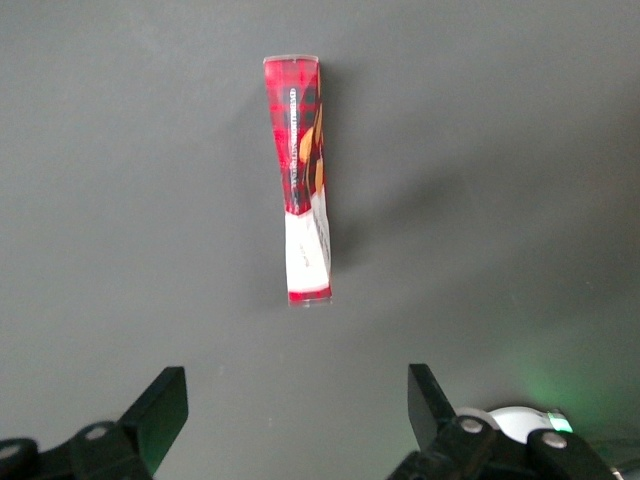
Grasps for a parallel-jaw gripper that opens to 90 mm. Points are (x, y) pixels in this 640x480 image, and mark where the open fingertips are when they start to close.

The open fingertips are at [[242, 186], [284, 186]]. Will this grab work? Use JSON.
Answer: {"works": false, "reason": "finger_hits_object"}

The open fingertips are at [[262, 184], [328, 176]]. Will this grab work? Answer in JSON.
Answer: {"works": true}

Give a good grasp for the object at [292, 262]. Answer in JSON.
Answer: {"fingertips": [[272, 191], [321, 187]]}

